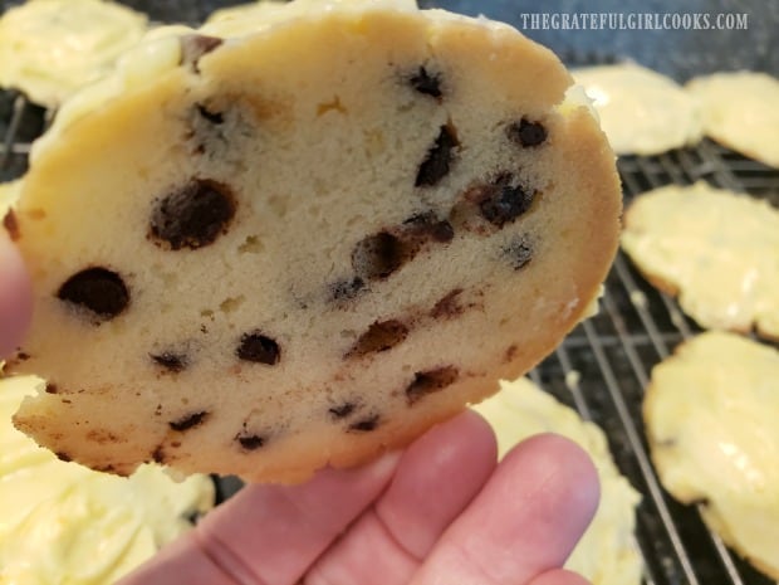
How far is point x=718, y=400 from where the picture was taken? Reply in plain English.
19.8 inches, roughly.

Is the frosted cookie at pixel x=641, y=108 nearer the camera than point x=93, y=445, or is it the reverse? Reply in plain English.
It's point x=93, y=445.

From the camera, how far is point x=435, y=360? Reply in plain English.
It's about 14.4 inches away.

